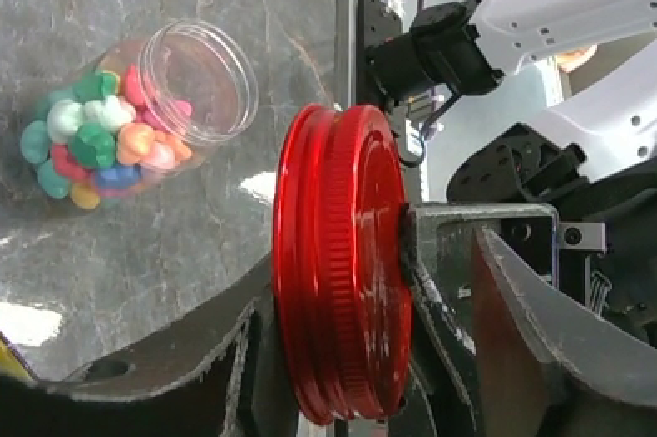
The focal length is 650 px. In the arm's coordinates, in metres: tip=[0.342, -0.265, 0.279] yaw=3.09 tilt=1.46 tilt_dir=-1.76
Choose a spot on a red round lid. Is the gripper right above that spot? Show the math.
Red round lid: pixel (345, 303)
Spot straight below the gripper: (390, 246)
Offset right in the picture ≈ -0.030 m
Offset up in the picture ≈ -0.024 m
Picture right, in the arm's axes = (cos(yaw), sin(yaw)) = (cos(3.09), sin(3.09)) = (-0.999, 0.052)
Picture up, in the arm's axes = (-sin(yaw), cos(yaw)) = (-0.052, -0.999)
Move = offset right × picture right + offset up × picture up = -0.030 × (-0.999, 0.052) + (-0.024) × (-0.052, -0.999) = (0.031, 0.022) m
Target = tip + move = (0.342, -0.265) + (0.031, 0.022) = (0.373, -0.243) m
Length of the move = √(0.031² + 0.022²) = 0.038 m
Lined up (within 0.02 m)? 0.038 ≥ 0.02, so no
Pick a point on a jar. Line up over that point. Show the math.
Jar: pixel (138, 120)
Spot straight below the gripper: (390, 246)
Offset right in the picture ≈ 0.024 m, after correcting for the viewing angle (in raw pixels, the point is left of the landing spot)
Offset up in the picture ≈ 0.130 m
Picture right, in the arm's axes = (cos(yaw), sin(yaw)) = (cos(3.09), sin(3.09)) = (-0.999, 0.052)
Picture up, in the arm's axes = (-sin(yaw), cos(yaw)) = (-0.052, -0.999)
Move = offset right × picture right + offset up × picture up = 0.024 × (-0.999, 0.052) + 0.130 × (-0.052, -0.999) = (-0.031, -0.129) m
Target = tip + move = (0.342, -0.265) + (-0.031, -0.129) = (0.311, -0.394) m
Length of the move = √((-0.031)² + (-0.129)²) = 0.133 m
Already lined up (within 0.02 m)? 0.133 ≥ 0.02, so no
